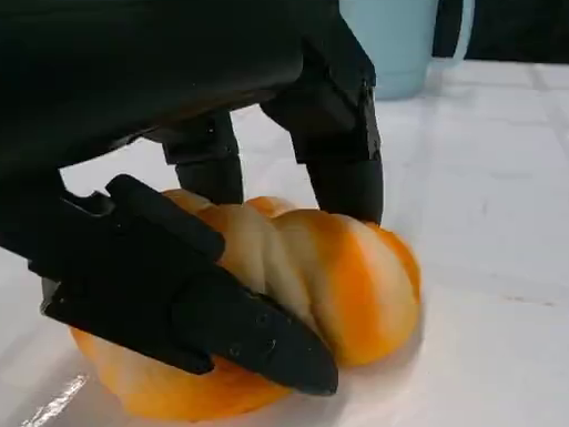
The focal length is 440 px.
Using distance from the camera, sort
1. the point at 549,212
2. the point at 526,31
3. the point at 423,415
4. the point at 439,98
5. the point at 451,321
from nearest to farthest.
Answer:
the point at 423,415 < the point at 451,321 < the point at 549,212 < the point at 439,98 < the point at 526,31

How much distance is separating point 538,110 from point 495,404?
26.9 cm

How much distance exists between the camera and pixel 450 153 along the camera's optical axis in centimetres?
27.0

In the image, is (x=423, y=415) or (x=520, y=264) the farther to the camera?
(x=520, y=264)

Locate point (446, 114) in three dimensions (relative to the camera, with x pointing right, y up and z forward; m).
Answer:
(0.124, 0.076, 0.325)

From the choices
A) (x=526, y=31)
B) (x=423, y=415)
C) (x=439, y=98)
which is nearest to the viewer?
(x=423, y=415)

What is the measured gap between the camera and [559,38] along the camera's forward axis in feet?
1.94

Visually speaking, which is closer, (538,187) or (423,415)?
(423,415)

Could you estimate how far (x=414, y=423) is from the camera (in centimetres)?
12.7

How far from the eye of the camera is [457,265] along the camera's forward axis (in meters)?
0.18

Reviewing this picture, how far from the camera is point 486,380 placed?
0.14 m

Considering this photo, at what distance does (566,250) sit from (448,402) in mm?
100

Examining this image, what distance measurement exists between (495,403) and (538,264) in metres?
0.07

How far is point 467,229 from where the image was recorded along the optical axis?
0.20 m

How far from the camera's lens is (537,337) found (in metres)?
0.15

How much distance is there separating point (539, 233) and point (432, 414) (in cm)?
11.2

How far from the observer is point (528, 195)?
0.730 feet

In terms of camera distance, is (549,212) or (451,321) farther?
(549,212)

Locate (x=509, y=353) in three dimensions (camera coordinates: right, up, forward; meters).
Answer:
(0.076, -0.047, 0.144)

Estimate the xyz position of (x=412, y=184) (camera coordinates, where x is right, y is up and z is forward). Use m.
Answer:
(0.072, 0.016, 0.242)

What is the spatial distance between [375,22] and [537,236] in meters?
0.23

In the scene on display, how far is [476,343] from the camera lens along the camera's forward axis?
14.9cm

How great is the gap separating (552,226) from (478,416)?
0.11 m
